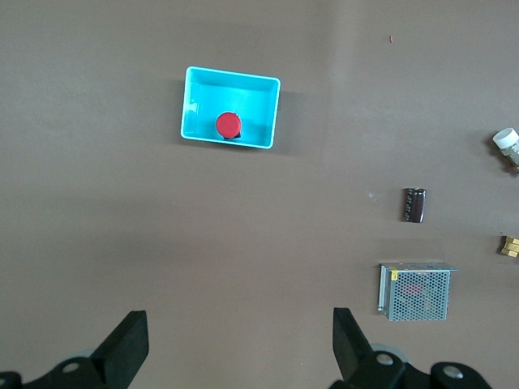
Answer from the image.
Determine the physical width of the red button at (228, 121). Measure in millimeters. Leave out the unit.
38
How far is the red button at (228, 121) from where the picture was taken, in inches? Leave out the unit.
18.8
